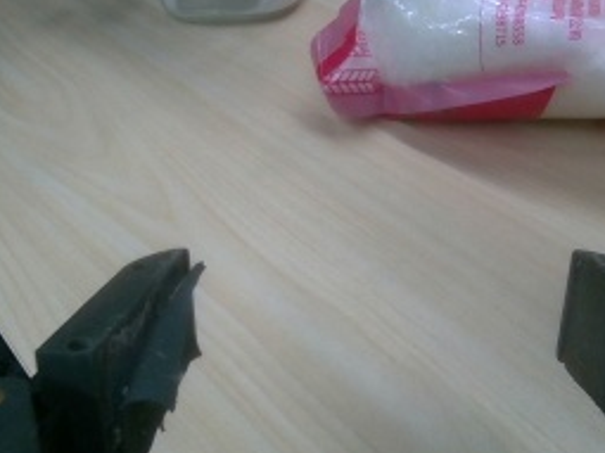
[request] Measure the straight-line distance from pixel (x=77, y=77) to pixel (x=532, y=368).
Options: 22.8 centimeters | 14.1 centimeters
[reply] 22.8 centimeters
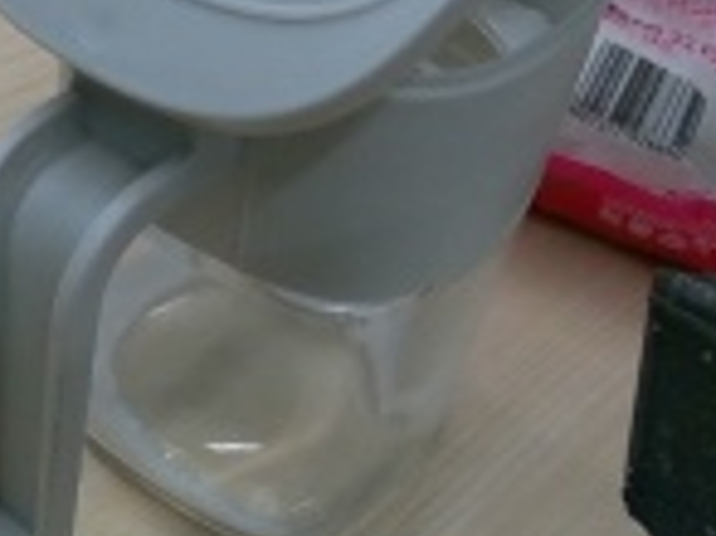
[request] Measure the straight-line distance from pixel (x=703, y=211) to pixel (x=36, y=363).
Options: 17.3 centimeters | 9.1 centimeters
[reply] 17.3 centimeters
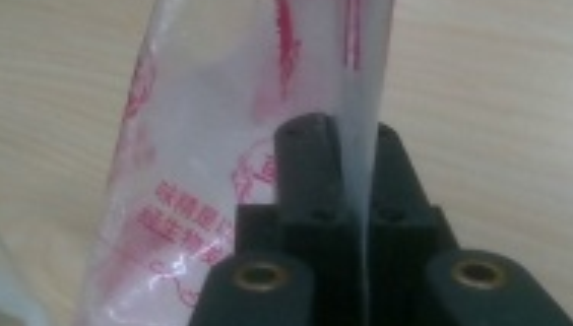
[request] Measure the straight-line distance from pixel (x=59, y=187) to pixel (x=25, y=135).
Options: 6.2 centimeters | 0.7 centimeters | 1.5 centimeters | 3.0 centimeters
[reply] 6.2 centimeters
